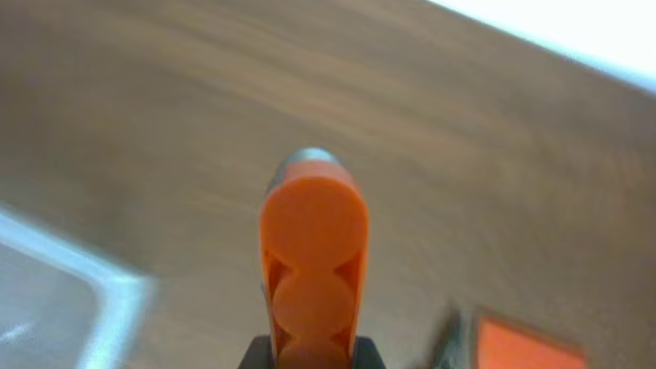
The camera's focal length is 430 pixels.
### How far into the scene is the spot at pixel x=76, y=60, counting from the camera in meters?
0.359

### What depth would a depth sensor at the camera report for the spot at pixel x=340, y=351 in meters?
0.073

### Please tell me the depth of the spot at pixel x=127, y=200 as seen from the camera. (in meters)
0.345

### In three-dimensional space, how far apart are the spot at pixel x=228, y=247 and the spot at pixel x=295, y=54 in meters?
0.179

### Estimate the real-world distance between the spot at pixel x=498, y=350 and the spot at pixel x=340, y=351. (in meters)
0.326

